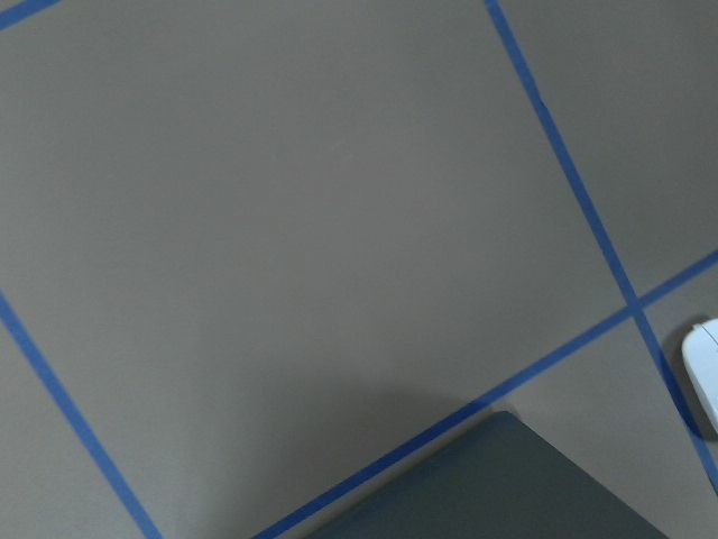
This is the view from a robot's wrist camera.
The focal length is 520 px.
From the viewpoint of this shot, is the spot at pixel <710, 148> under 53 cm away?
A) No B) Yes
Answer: B
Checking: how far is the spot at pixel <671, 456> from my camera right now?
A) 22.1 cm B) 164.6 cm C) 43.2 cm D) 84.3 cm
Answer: C
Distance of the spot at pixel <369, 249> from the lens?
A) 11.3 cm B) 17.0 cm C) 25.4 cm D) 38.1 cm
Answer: D
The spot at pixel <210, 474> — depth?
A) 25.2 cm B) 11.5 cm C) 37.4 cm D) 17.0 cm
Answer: C
